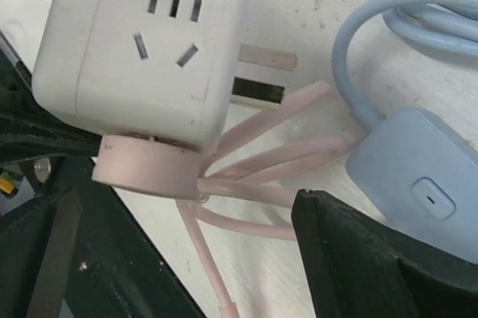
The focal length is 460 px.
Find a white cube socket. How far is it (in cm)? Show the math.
Pixel: (137, 54)
Opposite edges: (46, 28), (233, 70)
Span in the image = sqrt((233 - 46)^2 + (70 - 28)^2) = 192 px
Actual span ≈ 5.5 cm
Distance = focal length * actual span / span in the image = 460 * 5.5 / 192 = 13.2 cm
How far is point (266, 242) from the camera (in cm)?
27.9
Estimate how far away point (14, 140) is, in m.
0.150
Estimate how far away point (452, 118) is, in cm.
20.7
